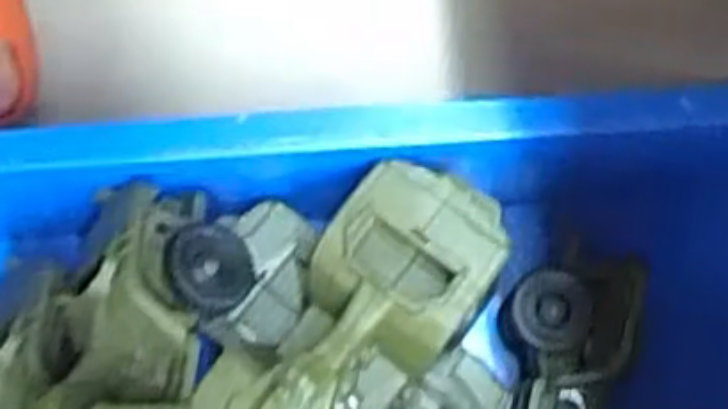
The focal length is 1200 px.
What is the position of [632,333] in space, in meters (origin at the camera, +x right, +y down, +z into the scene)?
(0.137, 0.066, 0.607)

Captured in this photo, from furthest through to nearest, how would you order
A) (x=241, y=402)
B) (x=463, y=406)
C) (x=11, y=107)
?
(x=11, y=107) > (x=463, y=406) > (x=241, y=402)

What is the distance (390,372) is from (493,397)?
0.06m

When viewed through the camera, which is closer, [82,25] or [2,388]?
[2,388]

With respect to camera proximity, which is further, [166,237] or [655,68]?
[655,68]

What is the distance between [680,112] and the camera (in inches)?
22.21

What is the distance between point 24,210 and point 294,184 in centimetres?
15.7

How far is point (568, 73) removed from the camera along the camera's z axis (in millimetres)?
705

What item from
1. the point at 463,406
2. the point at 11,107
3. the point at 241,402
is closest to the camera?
the point at 241,402

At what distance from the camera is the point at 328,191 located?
0.65m

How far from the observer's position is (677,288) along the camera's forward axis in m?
0.70

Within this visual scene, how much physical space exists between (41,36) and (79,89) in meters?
0.04

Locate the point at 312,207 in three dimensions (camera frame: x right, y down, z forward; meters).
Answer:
(-0.028, 0.001, 0.648)

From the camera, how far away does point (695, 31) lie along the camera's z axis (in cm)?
71.5

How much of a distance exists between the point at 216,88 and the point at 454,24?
14.8 cm

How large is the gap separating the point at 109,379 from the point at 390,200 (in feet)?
0.50

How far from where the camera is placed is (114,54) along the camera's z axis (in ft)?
2.38

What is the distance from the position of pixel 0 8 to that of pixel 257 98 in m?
0.15

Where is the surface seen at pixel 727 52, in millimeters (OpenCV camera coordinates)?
(216, -91, 709)

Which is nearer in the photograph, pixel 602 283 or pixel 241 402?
pixel 241 402

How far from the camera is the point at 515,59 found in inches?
27.73

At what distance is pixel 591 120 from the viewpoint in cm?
56.0

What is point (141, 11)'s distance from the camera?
2.411 feet
